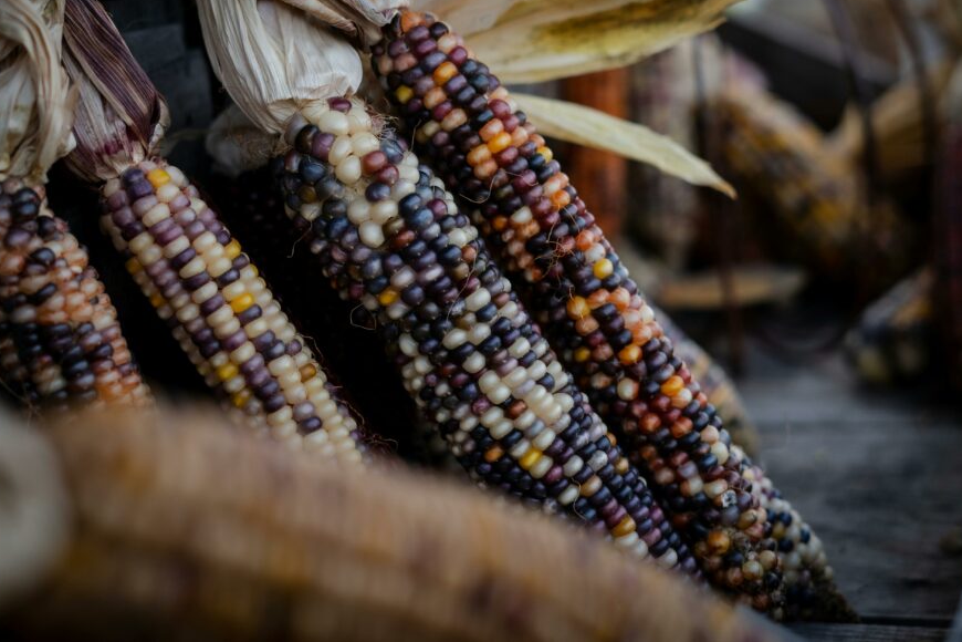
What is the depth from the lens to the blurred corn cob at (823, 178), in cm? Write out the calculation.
Edge pixels: (726, 87), (891, 284)
Real size parallel to the image plane ≈ 14.8 cm
Size in the image = √((891 - 726)² + (284 - 87)²) = 257 px
Focal length ≈ 2120 px
Depth = focal length · real size / size in the image = 2120 · 14.8 / 257 = 122.1 cm
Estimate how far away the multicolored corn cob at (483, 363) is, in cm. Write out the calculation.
Edge pixels: (327, 97), (648, 558)
Real size parallel to the image plane ≈ 16.3 cm
Size in the image = √((648 - 327)² + (558 - 97)²) = 562 px
Depth = focal length · real size / size in the image = 2120 · 16.3 / 562 = 61.5 cm
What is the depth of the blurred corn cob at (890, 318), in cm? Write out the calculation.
Edge pixels: (915, 271), (915, 376)
Real size parallel to the image plane ≈ 4.8 cm
Size in the image = 376 - 271 = 105 px
Depth = focal length · real size / size in the image = 2120 · 4.8 / 105 = 96.9 cm
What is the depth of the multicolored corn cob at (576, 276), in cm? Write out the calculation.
Edge pixels: (391, 15), (783, 600)
Real size parallel to the image plane ≈ 21.3 cm
Size in the image = √((783 - 391)² + (600 - 15)²) = 704 px
Depth = focal length · real size / size in the image = 2120 · 21.3 / 704 = 64.1 cm
